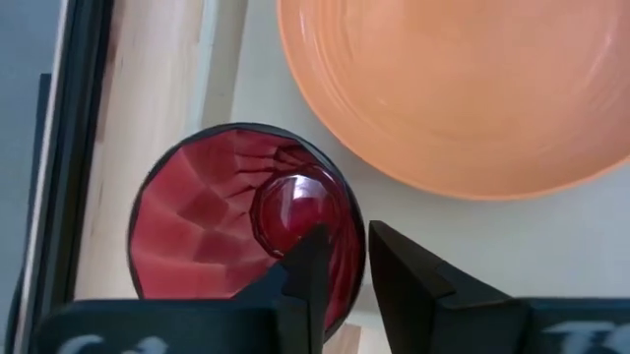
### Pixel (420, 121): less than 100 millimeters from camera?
No

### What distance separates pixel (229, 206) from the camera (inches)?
It's roughly 5.2 inches from the lens.

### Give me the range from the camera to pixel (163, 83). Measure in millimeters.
Its depth is about 245 millimeters.

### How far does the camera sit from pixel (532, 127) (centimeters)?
It's about 20.2 centimeters away.

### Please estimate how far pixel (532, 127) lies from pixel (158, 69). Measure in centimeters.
It's about 26.8 centimeters.

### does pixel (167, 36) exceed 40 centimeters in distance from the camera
No

